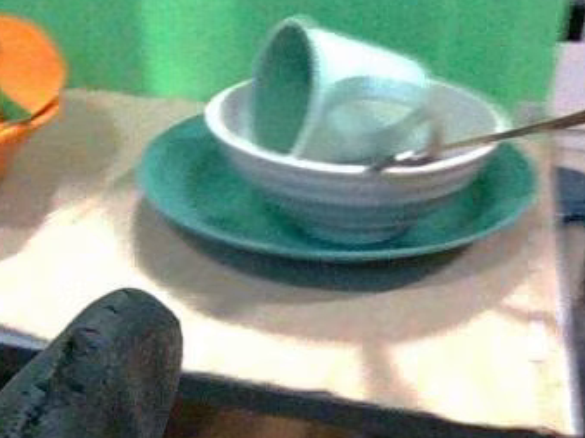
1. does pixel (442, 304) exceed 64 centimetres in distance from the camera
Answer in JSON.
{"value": false}
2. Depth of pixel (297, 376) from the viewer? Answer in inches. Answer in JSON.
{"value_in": 10.8}
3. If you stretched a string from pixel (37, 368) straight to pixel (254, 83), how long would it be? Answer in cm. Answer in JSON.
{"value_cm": 33.1}
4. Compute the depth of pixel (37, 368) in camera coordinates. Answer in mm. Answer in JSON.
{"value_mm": 74}
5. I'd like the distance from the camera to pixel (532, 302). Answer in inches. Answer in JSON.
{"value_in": 12.3}
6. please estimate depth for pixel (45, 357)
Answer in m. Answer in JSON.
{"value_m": 0.076}
